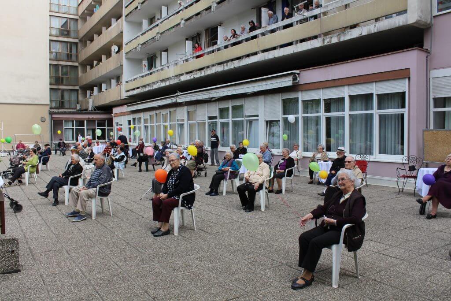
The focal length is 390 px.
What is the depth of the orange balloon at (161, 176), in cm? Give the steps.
Endpoints: (161, 168), (161, 183)
Actual span ≈ 28.6 cm
Apparent span = 183 − 168 = 15 px
Depth = focal length × actual span / apparent span = 390 × 28.6 / 15 = 743.6 cm
